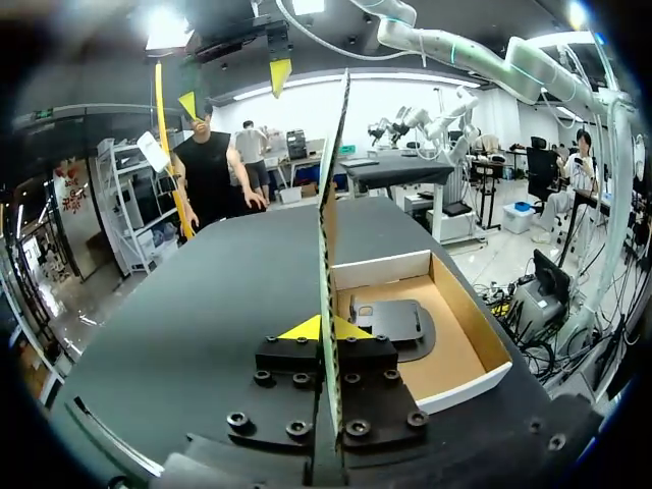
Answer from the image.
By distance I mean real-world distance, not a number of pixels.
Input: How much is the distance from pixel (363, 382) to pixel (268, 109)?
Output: Approx. 5.16 meters.
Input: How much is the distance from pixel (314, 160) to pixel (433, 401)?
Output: Approx. 4.34 meters.
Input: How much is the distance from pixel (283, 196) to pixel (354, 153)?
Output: Approx. 1.76 meters.
